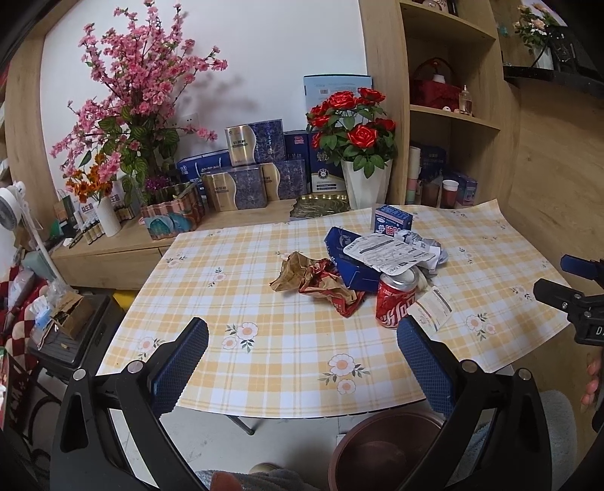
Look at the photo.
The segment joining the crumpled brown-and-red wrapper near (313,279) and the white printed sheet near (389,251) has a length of 14.8 cm.
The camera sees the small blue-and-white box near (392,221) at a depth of 49.0 cm.
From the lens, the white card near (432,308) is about 38.2 cm away.
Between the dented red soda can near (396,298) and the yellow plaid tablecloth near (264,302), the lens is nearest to the dented red soda can.
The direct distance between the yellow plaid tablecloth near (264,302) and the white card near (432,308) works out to 32.8 cm.
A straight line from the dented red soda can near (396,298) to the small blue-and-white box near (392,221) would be 21.8 cm long.
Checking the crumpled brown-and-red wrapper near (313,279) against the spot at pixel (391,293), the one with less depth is the spot at pixel (391,293).
